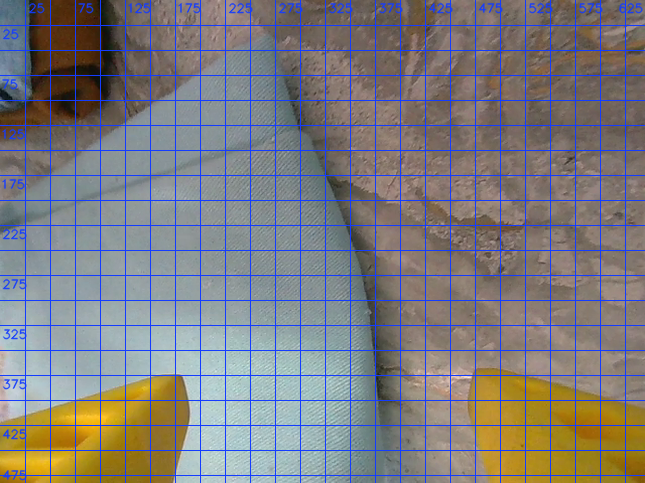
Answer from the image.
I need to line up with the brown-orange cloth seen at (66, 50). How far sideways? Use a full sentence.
For the fingers to line up with the brown-orange cloth seen at (66, 50), the hand should shift 0.142m to the left.
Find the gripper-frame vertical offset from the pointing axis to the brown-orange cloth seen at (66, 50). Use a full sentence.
In the gripper's frame, the brown-orange cloth seen at (66, 50) sits relative to its pointing line, up or down, at 0.076m up.
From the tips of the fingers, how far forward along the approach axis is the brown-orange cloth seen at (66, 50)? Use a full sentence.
To be level with the brown-orange cloth seen at (66, 50), the gripper must still advance 0.169m.
